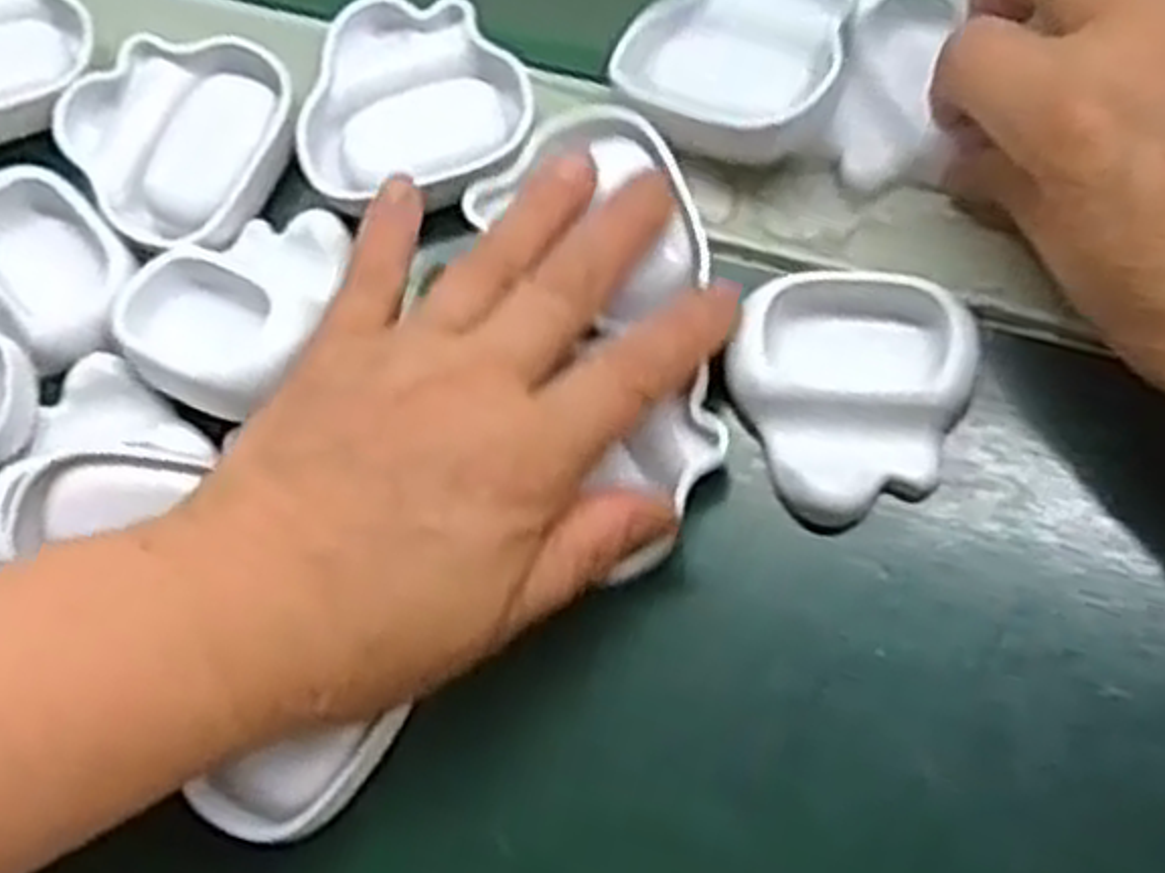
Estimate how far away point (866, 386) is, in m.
0.357
